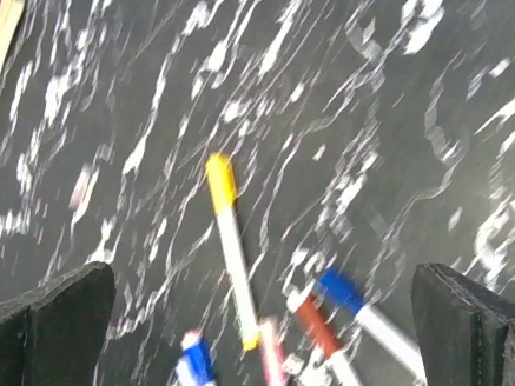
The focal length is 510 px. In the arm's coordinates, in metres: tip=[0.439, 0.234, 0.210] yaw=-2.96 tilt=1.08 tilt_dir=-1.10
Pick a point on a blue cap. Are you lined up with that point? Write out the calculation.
Blue cap: at (338, 288)
Where the gripper would land, going straight down: (415, 274)
Gap right in the image ~ -0.048 m
Gap up in the image ~ -0.009 m
Image right, in the arm's axes = (cos(yaw), sin(yaw)) = (cos(-2.96), sin(-2.96)) = (-0.984, -0.181)
Image up, in the arm's axes = (-sin(yaw), cos(yaw)) = (0.181, -0.984)
Move = gap right * image right + gap up * image up = -0.048 * (-0.984, -0.181) + (-0.009) * (0.181, -0.984) = (0.046, 0.018) m
Goal = tip + move = (0.439, 0.234) + (0.046, 0.018) = (0.485, 0.252) m
Length of the move = sqrt(0.046**2 + 0.018**2) = 0.049 m
Lined up (within 0.02 m)? 0.049 >= 0.02, so no
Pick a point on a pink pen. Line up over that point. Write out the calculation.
Pink pen: at (265, 327)
Where the gripper would land, going straight down: (415, 274)
Gap right in the image ~ -0.105 m
Gap up in the image ~ -0.037 m
Image right, in the arm's axes = (cos(yaw), sin(yaw)) = (cos(-2.96), sin(-2.96)) = (-0.984, -0.181)
Image up, in the arm's axes = (-sin(yaw), cos(yaw)) = (0.181, -0.984)
Move = gap right * image right + gap up * image up = -0.105 * (-0.984, -0.181) + (-0.037) * (0.181, -0.984) = (0.097, 0.055) m
Goal = tip + move = (0.439, 0.234) + (0.097, 0.055) = (0.536, 0.289) m
Length of the move = sqrt(0.097**2 + 0.055**2) = 0.112 m
Lined up before moving (within 0.02 m)? 0.112 >= 0.02, so no
